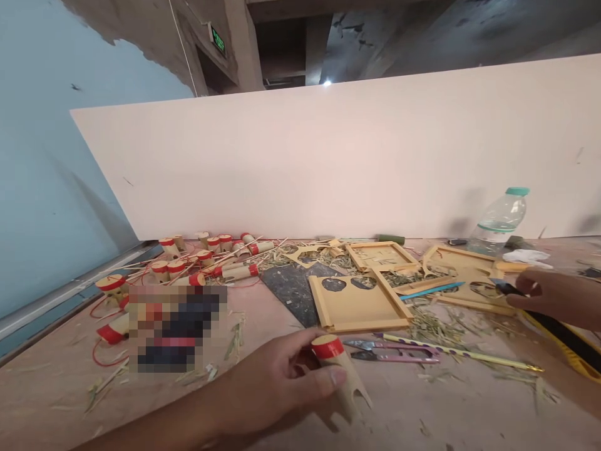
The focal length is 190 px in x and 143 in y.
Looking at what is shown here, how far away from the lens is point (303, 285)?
0.40 meters

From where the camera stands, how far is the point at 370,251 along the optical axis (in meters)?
0.53

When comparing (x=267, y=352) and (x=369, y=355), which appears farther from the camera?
(x=369, y=355)

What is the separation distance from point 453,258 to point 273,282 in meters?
0.44

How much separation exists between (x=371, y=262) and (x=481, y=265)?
0.770 ft

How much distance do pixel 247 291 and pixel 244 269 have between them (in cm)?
6.3

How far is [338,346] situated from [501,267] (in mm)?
462

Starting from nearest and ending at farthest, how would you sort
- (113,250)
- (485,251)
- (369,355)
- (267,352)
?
(267,352)
(369,355)
(485,251)
(113,250)

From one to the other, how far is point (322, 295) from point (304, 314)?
55 millimetres

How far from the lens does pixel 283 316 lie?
1.083ft

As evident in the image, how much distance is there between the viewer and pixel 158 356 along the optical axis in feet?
0.89

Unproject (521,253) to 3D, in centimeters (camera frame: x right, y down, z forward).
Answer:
(51.7, 8.8, 48.1)

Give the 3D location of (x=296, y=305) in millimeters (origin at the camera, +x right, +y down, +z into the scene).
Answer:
(-8, 193, 352)

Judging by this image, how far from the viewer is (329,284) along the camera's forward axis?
40.4cm

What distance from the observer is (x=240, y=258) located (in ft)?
1.65

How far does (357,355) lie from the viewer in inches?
10.50

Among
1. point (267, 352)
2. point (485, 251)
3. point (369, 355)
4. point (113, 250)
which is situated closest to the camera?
point (267, 352)

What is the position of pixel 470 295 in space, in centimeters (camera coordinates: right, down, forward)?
(30.8, 16.8, 36.7)

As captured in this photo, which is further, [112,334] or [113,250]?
[113,250]

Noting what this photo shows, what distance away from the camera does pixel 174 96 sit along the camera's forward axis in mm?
1217

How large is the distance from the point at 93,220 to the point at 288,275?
0.77 m

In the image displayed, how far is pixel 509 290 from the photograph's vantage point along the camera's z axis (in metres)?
0.34

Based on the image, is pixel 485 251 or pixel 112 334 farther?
pixel 485 251
